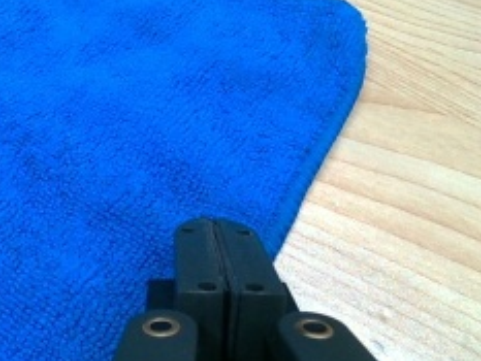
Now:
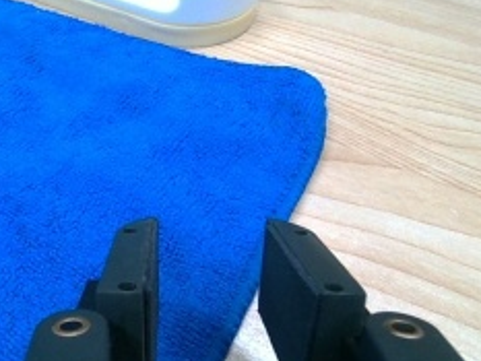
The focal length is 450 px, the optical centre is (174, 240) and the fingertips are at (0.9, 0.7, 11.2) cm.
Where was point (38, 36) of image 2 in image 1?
out of view
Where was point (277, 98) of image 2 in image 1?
[314, 29]
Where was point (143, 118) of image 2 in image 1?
[164, 45]
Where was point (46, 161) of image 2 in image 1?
[56, 88]
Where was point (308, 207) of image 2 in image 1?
[342, 151]
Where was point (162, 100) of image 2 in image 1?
[185, 26]
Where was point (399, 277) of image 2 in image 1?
[439, 231]
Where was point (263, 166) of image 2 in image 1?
[295, 102]
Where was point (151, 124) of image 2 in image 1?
[173, 52]
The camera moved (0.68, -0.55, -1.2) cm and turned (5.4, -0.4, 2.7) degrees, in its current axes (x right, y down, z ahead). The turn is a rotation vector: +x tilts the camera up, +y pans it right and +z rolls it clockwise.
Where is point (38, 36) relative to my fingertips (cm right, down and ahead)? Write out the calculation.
Match in image 1: out of view, so can't triangulate
Depth ≈ 20.9 cm
Right of the camera ≈ -6.4 cm
Down from the camera ≈ -9.6 cm
From the fingertips = (right, down, depth) - fingertips = (-6.4, -9.6, 20.9) - (0.9, 0.7, 11.2) = (-7.3, -10.3, 9.7) cm
Would closing now pinch that exact spot? no
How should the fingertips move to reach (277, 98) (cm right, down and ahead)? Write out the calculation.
Match in image 1: (314, 29)
Lens distortion: small
Without the rotation = (314, 29) rotated by (-5.4, 0.4, -2.7) degrees = (303, 72)
Disparity in x = 303 - 277 = 26 px
Pixels from centre = 303 - 174 = 129 px
Depth = (focal length · move right - pixels from centre · move ahead) / disparity = (450 · 0.68 - 129 · (-1.2)) / 26 = (306 - (-154.8)) / 26 = 460.8 / 26 = 17.7 cm
Right of the camera = (x - centre x) · depth / focal length = (277 - 174) · 17.7 / 450 = 4.1 cm
Down from the camera = (y - centre y) · depth / focal length = (98 - 240) · 17.7 / 450 = -5.6 cm
From the fingertips = (right, down, depth) - fingertips = (4.1, -5.6, 17.7) - (0.9, 0.7, 11.2) = (3.2, -6.3, 6.5) cm
Would closing now pinch that exact spot? no
